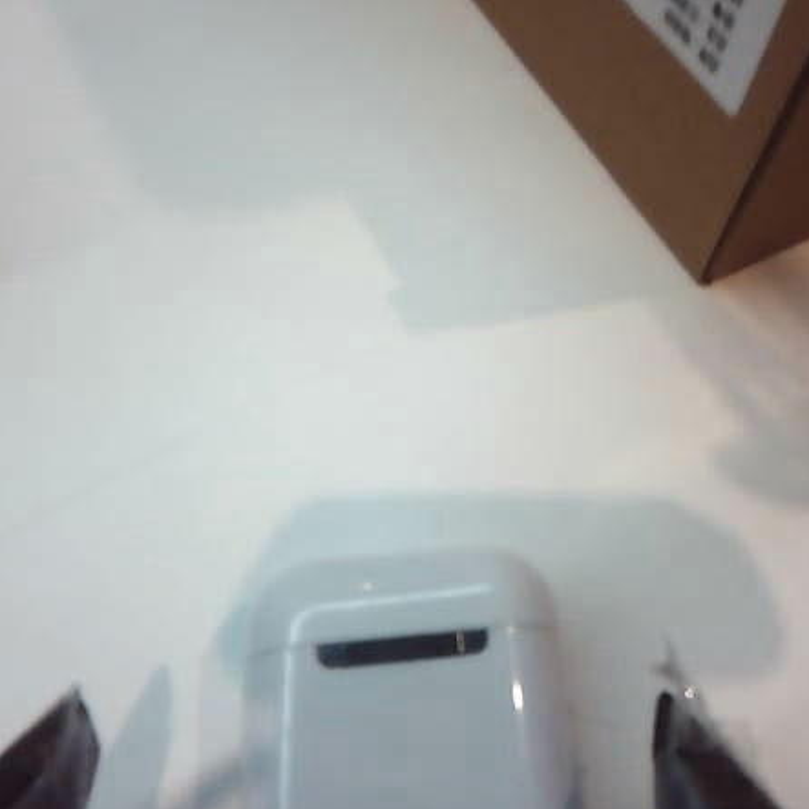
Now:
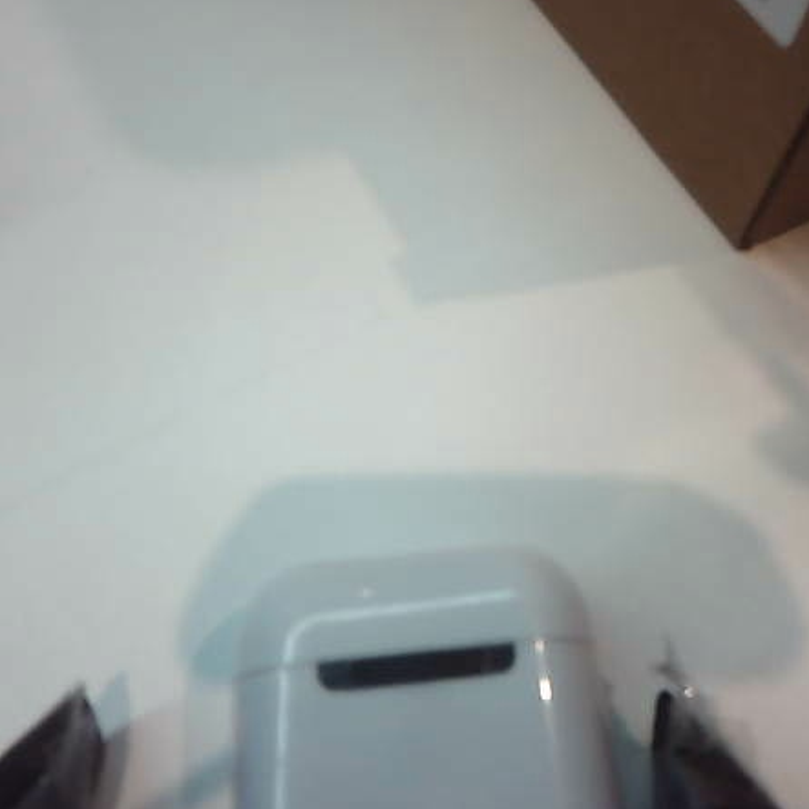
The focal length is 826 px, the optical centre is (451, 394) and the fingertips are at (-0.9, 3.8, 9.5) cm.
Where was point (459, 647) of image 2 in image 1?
[439, 632]
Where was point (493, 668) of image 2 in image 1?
[469, 650]
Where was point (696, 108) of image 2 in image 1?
[660, 162]
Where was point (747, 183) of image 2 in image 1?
[705, 229]
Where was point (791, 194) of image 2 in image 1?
[745, 238]
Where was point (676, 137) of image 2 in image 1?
[644, 186]
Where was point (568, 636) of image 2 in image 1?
[536, 623]
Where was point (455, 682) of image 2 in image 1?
[436, 662]
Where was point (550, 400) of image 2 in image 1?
[529, 422]
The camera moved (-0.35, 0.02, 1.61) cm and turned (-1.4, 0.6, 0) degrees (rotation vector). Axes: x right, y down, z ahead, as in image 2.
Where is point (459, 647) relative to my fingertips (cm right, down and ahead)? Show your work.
In image 1: (439, 632)
Lens distortion: small
Without the rotation = (439, 632) rotated by (1.4, -0.6, 0) degrees = (430, 610)
Shift in y = 610 - 647 = -37 px
Pixels from centre = 610 - 394 = 216 px
Depth = (focal length * move down - pixels from centre * move ahead) / shift = (826 * 0.02 - 216 * 1.61) / (-37) = (16.52 - 347.76) / (-37) = -331.24 / (-37) = 9.0 cm
Right of the camera = (x - centre x) * depth / focal length = (459 - 451) * 9.0 / 826 = 0.1 cm
Down from the camera = (y - centre y) * depth / focal length = (647 - 394) * 9.0 / 826 = 2.8 cm
Offset = (right, down, depth) - fingertips = (0.1, 2.8, 9.0) - (-0.9, 3.8, 9.5) = (1.0, -1.0, -0.5) cm
Between the fingers? maybe
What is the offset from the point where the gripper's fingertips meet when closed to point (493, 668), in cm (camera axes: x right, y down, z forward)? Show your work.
In image 1: (469, 650)
Lens distortion: small
Without the rotation = (469, 650) rotated by (1.4, -0.6, 0) degrees = (460, 628)
Shift in y = 628 - 668 = -40 px
Pixels from centre = 628 - 394 = 234 px
Depth = (focal length * move down - pixels from centre * move ahead) / shift = (826 * 0.02 - 234 * 1.61) / (-40) = (16.52 - 376.74) / (-40) = -360.22 / (-40) = 9.0 cm
Right of the camera = (x - centre x) * depth / focal length = (493 - 451) * 9.0 / 826 = 0.5 cm
Down from the camera = (y - centre y) * depth / focal length = (668 - 394) * 9.0 / 826 = 3.0 cm
Offset = (right, down, depth) - fingertips = (0.5, 3.0, 9.0) - (-0.9, 3.8, 9.5) = (1.4, -0.8, -0.5) cm
Between the fingers? yes
